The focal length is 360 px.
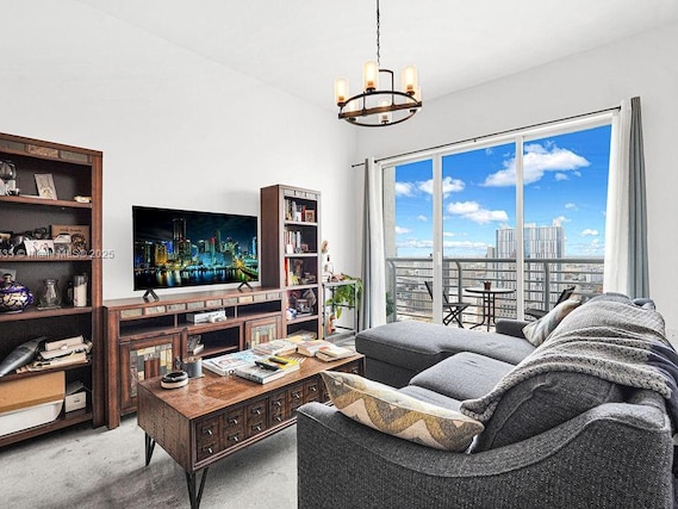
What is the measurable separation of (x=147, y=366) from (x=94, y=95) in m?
1.99

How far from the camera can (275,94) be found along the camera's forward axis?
12.9 ft

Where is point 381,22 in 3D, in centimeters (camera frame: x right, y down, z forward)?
(33, -178, 279)

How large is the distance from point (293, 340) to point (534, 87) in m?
3.25

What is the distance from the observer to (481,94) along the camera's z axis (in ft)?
12.6

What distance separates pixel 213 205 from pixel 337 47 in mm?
1781

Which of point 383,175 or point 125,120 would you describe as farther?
point 383,175

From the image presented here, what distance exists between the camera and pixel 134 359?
7.94 ft

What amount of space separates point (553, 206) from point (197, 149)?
345 centimetres

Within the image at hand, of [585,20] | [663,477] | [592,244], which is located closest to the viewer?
[663,477]

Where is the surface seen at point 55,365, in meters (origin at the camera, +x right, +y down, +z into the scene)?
(-1.69, 0.66, 2.18)

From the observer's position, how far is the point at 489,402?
934 mm

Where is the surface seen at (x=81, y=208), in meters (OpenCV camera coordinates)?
(-1.71, -0.31, 2.43)

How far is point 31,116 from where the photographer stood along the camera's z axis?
94.9 inches

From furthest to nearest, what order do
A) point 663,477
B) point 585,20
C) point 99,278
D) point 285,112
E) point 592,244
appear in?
point 285,112 → point 592,244 → point 585,20 → point 99,278 → point 663,477

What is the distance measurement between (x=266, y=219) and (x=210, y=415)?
7.84 feet

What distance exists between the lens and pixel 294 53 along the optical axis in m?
3.24

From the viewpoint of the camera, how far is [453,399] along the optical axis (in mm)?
1715

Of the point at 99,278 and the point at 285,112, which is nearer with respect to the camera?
the point at 99,278

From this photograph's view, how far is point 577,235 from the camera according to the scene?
352 cm

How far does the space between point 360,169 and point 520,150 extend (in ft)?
6.40

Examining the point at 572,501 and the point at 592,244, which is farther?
the point at 592,244

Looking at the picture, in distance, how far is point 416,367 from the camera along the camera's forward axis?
2499mm
